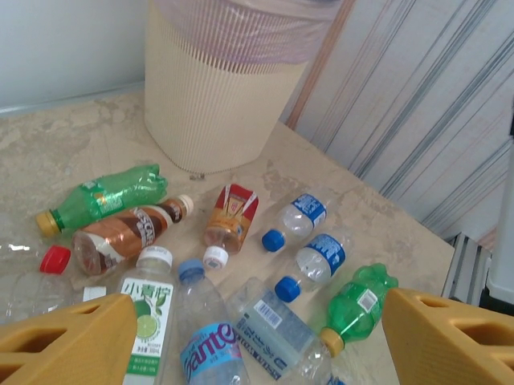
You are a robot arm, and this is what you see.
Prompt: If I tell the robot to shift its gripper rightward in the camera frame, will that help it reach the blue-capped bottle at pixel x=318, y=260?
Response: Yes.

Prompt: Is the pixel column number of the lime-labelled bottle at pixel x=356, y=308 lower than that of the image's centre column?
Response: No.

